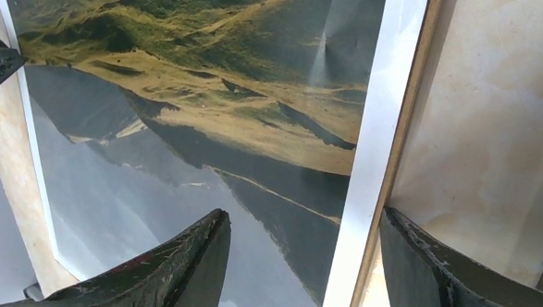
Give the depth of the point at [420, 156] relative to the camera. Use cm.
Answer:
12.9
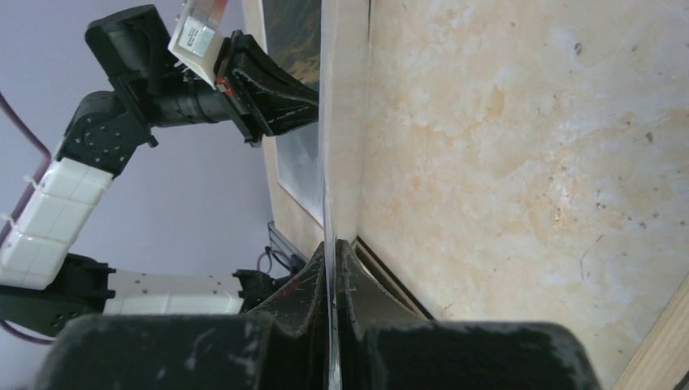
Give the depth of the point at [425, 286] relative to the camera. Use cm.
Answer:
34.6
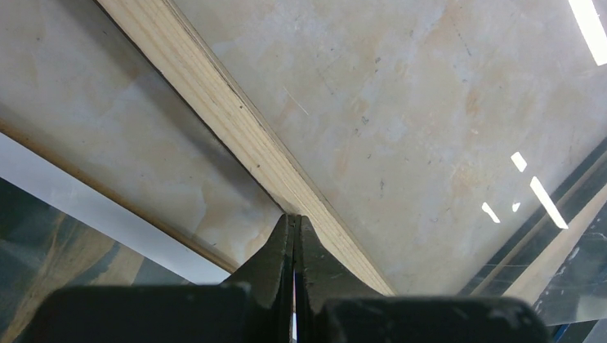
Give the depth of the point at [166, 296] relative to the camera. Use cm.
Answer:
3.2
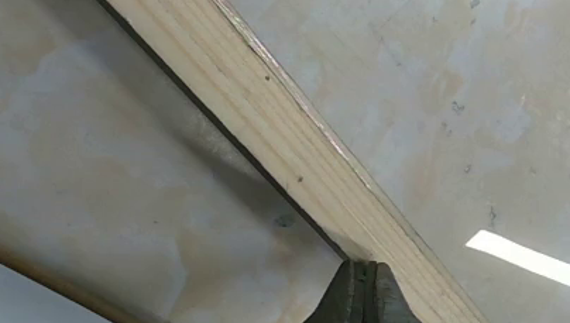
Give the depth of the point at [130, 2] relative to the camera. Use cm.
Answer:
11.8
